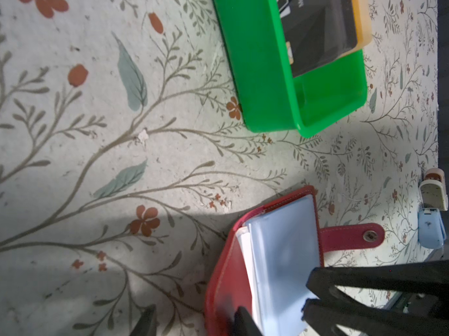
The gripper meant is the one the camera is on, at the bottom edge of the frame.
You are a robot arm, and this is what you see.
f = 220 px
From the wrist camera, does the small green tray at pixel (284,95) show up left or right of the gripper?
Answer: right
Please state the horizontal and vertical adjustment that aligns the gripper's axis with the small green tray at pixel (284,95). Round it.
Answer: right by 5 centimetres / up by 8 centimetres
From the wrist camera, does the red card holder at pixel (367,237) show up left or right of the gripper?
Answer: right
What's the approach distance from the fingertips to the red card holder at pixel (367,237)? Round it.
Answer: ~8 centimetres
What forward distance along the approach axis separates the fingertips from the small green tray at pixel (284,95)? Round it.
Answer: ~6 centimetres
